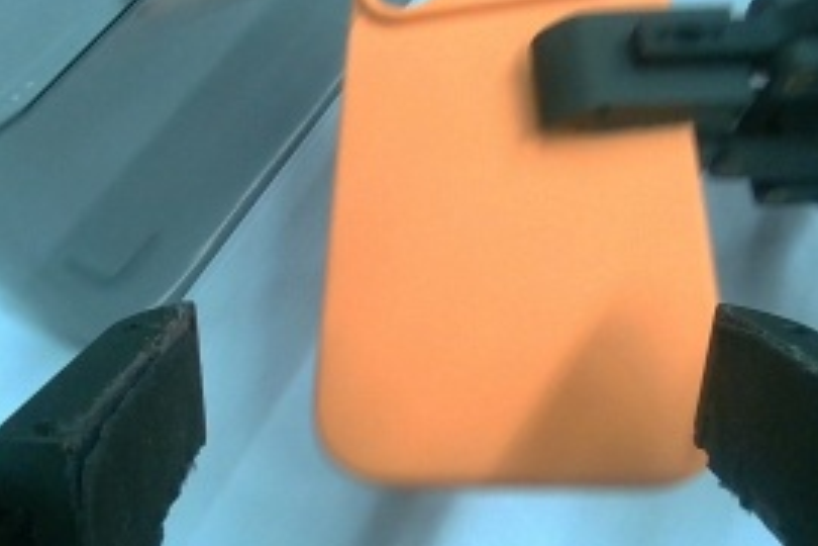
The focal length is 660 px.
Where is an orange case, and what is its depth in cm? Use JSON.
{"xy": [519, 301], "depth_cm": 12.5}
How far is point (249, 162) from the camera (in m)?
0.22
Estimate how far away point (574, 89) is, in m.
0.13
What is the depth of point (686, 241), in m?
0.12
